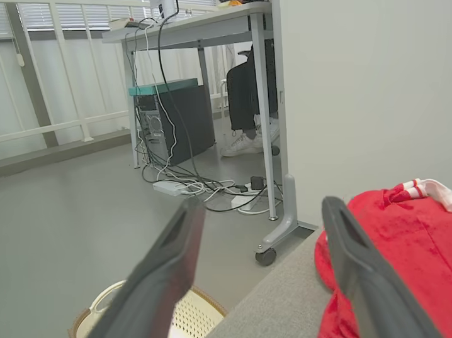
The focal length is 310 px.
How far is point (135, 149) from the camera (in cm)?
203.0
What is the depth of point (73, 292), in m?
1.03
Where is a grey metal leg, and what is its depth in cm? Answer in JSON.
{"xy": [257, 18], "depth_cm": 97.9}
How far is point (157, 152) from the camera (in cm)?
195.4
